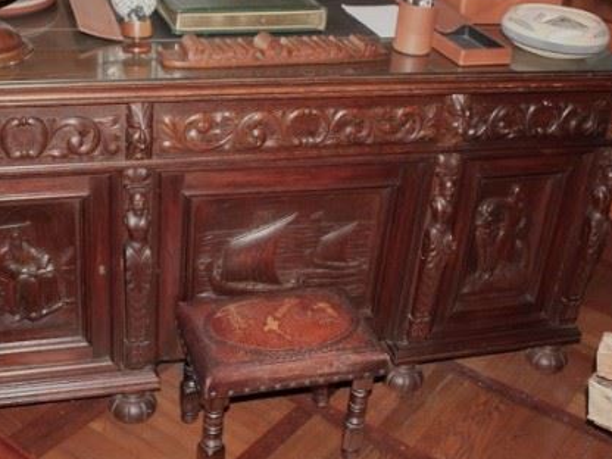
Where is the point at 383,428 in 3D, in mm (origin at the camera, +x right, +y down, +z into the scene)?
(195, 504, 2332)

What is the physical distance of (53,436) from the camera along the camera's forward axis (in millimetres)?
2203

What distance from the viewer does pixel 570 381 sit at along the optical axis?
2.57 metres

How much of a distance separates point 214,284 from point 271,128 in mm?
423

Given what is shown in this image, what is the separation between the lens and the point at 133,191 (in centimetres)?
197

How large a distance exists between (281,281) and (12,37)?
0.85m

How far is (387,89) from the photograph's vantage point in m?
2.02

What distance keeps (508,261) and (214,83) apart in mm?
998

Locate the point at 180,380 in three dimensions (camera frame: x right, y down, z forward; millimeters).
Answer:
(-337, 402, 2437)

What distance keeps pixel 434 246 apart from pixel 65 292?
90cm

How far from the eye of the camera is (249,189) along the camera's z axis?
6.81 ft

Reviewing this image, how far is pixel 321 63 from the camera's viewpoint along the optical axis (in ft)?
6.64

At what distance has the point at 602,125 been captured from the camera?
230 centimetres

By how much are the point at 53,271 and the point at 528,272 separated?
1251 mm

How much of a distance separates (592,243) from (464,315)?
39 centimetres

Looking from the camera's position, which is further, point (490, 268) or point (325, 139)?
point (490, 268)

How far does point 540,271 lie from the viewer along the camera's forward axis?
2.48 metres

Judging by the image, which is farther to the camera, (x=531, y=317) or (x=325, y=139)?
(x=531, y=317)

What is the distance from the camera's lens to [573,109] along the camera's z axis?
2.24 meters

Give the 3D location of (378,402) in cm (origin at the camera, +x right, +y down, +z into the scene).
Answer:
(19, 46, 243)
